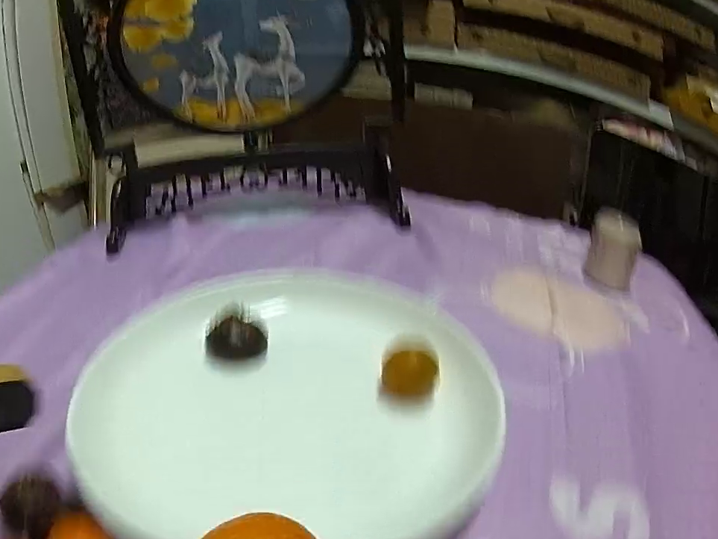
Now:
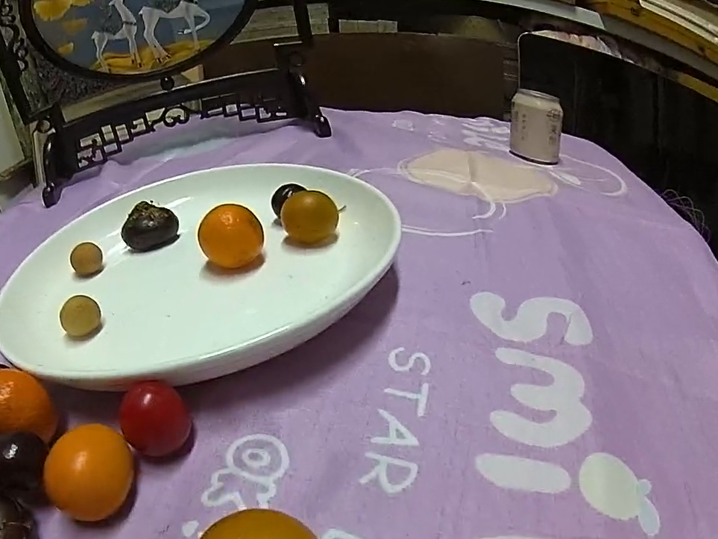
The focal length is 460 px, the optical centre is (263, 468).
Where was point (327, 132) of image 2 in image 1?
[406, 226]
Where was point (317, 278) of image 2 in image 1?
[414, 455]
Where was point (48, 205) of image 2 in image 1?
[111, 254]
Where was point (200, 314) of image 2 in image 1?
[296, 473]
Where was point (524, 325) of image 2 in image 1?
[594, 520]
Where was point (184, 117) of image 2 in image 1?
[262, 181]
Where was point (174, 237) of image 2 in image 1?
[262, 360]
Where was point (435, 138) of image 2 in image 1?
[512, 249]
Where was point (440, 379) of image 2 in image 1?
out of view
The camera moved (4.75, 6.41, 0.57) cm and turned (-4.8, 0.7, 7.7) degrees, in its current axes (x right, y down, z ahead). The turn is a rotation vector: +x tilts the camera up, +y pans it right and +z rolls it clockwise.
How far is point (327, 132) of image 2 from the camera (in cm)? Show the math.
Match in image 1: (406, 226)
Lens distortion: too large to triangulate
Depth by eye ≈ 47.2 cm
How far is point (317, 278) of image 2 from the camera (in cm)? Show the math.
Match in image 1: (414, 455)
Lens distortion: too large to triangulate
Depth by eye ≈ 24.3 cm
